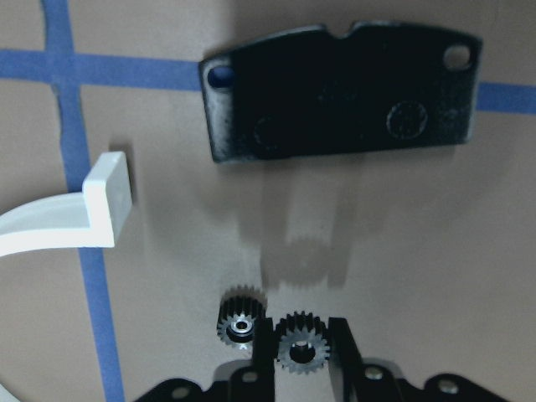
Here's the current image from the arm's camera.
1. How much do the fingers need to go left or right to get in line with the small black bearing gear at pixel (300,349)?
left by 0.001 m
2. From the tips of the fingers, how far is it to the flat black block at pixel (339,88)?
about 0.101 m
